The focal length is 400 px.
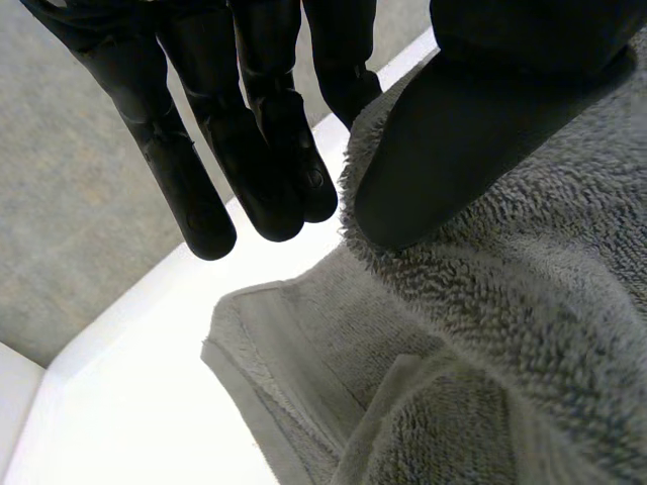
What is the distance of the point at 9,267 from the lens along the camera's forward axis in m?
0.594

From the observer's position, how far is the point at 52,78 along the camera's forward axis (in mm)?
555

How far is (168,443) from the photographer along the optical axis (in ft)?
1.121

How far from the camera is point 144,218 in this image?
0.653 metres

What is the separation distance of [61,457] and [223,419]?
8.68 inches

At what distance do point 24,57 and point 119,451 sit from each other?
528mm

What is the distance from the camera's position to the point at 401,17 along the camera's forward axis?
747 mm

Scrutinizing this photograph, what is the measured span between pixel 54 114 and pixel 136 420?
1.490ft

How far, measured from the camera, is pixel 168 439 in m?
0.346

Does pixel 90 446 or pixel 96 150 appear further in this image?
pixel 96 150

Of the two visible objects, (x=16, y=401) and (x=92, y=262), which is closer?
(x=16, y=401)

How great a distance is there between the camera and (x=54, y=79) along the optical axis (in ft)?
1.826

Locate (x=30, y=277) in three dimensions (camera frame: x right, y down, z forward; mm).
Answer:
(-455, 49, 609)

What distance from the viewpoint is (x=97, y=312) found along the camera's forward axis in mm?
660

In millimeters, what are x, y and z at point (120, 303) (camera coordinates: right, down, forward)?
(-334, 95, 646)

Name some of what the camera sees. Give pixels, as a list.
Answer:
- towel (526, 334)

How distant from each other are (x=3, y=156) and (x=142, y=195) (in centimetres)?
18.5
